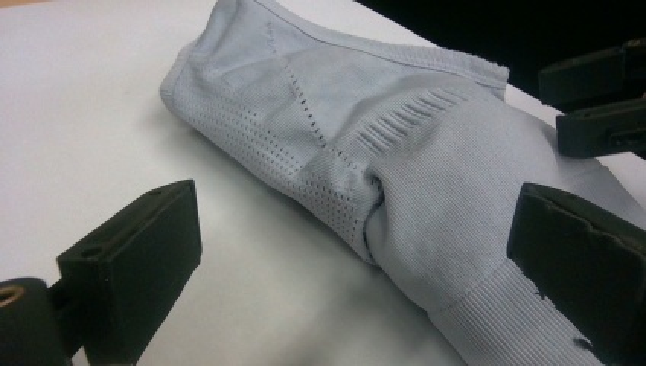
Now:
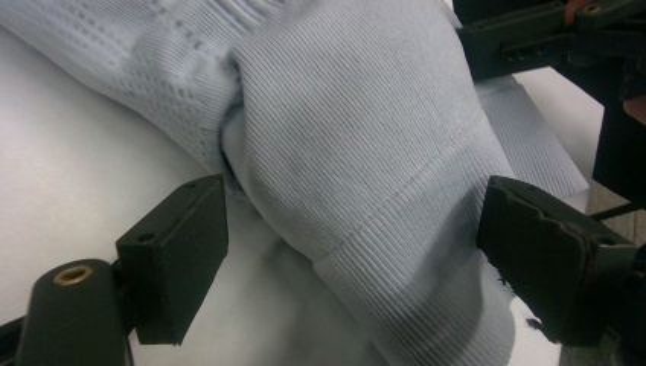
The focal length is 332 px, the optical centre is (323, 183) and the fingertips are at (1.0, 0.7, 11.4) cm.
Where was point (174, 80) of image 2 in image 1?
[337, 189]
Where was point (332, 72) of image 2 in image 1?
[445, 187]
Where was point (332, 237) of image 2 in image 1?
[448, 298]
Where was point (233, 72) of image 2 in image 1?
[375, 182]
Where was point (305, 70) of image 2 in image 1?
[426, 186]
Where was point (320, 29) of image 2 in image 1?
[435, 158]
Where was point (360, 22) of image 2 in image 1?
[462, 151]
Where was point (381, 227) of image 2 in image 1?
[484, 294]
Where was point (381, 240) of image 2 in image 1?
[485, 303]
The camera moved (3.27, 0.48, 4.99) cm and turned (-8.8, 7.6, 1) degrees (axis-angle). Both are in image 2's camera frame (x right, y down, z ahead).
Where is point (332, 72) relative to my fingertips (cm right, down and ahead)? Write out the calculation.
Same point in image 1: (445, 187)
Lens distortion: small
Corrected for the turn = (445, 187) rotated by (8.8, -7.6, -1) degrees = (398, 135)
Disparity in x = 398 - 332 = 66 px
Pixels from centre = 398 - 323 = 75 px
Depth = (focal length * move right - pixels from centre * move ahead) / disparity = (332 * 3.27 - 75 * 4.99) / 66 = (1085.64 - 374.25) / 66 = 711.39 / 66 = 10.8 cm
Right of the camera = (x - centre x) * depth / focal length = (332 - 323) * 10.8 / 332 = 0.3 cm
Down from the camera = (y - centre y) * depth / focal length = (72 - 183) * 10.8 / 332 = -3.6 cm
From the fingertips = (right, down, depth) - fingertips = (0.3, -3.6, 10.8) - (1.0, 0.7, 11.4) = (-0.7, -4.3, -0.6) cm
Between the fingers? no
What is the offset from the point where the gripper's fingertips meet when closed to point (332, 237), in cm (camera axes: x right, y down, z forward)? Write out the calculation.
Same point in image 1: (448, 298)
Lens distortion: small
Corrected for the turn = (448, 298) rotated by (8.8, -7.6, -1) degrees = (397, 238)
Disparity in x = 397 - 332 = 65 px
Pixels from centre = 397 - 323 = 74 px
Depth = (focal length * move right - pixels from centre * move ahead) / disparity = (332 * 3.27 - 74 * 4.99) / 65 = (1085.64 - 369.26) / 65 = 716.38 / 65 = 11.0 cm
Right of the camera = (x - centre x) * depth / focal length = (332 - 323) * 11.0 / 332 = 0.3 cm
Down from the camera = (y - centre y) * depth / focal length = (237 - 183) * 11.0 / 332 = 1.8 cm
From the fingertips = (right, down, depth) - fingertips = (0.3, 1.8, 11.0) - (1.0, 0.7, 11.4) = (-0.7, 1.1, -0.4) cm
Between the fingers? yes
